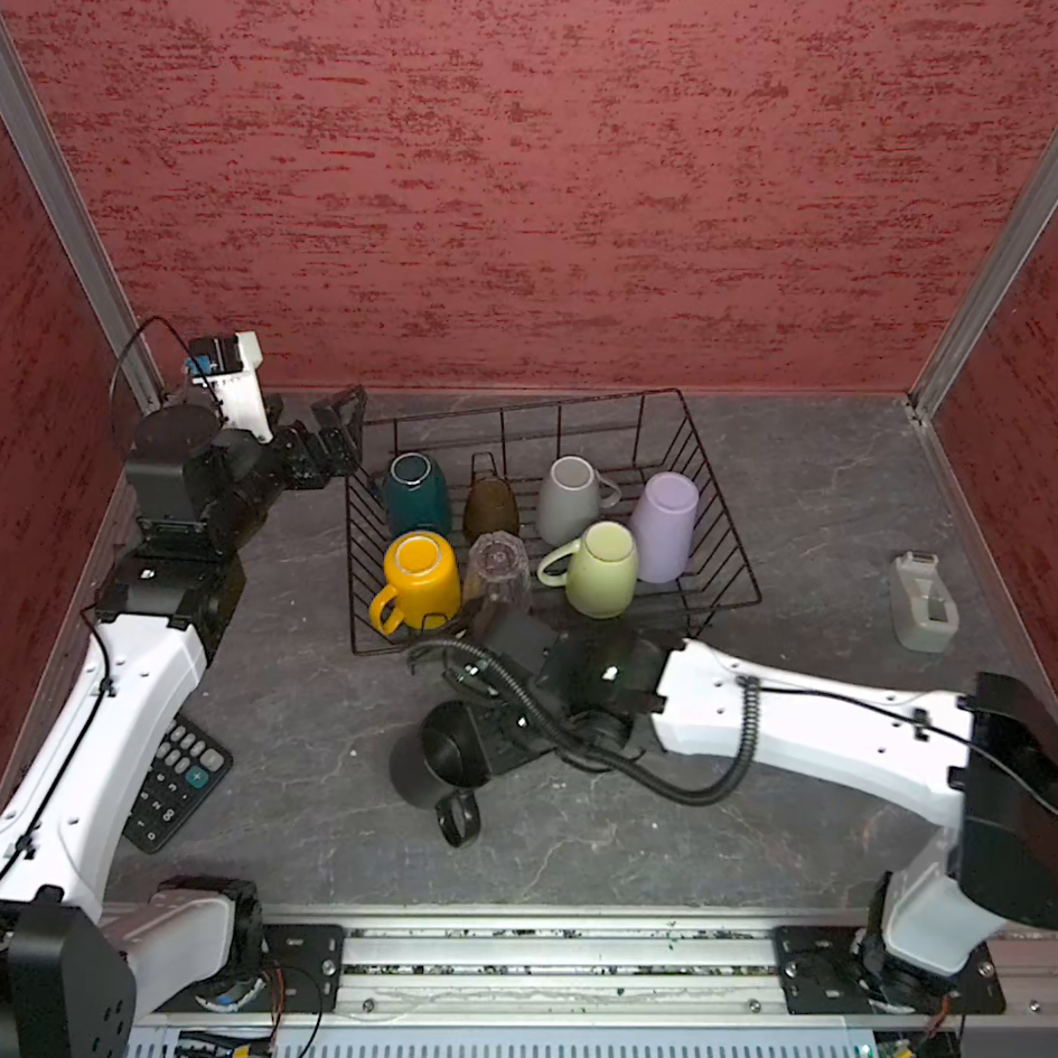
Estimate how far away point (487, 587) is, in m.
0.927
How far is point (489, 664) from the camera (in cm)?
57.9
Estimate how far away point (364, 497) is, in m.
1.021
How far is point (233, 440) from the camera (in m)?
0.566
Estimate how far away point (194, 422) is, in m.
0.575
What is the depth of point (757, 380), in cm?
125.9
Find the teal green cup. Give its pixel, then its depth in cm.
(414, 492), 95.1 cm
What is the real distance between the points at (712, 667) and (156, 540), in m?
0.399
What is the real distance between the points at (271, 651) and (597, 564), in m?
0.400
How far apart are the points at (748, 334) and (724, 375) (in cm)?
8.8
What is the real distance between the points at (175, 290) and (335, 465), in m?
0.590
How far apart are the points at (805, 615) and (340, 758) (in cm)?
58.2
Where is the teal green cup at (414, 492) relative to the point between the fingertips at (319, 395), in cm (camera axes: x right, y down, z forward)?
6.8, 9.5, 19.2
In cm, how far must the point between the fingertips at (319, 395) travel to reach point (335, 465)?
9.6
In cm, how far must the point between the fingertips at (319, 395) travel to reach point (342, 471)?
10.0
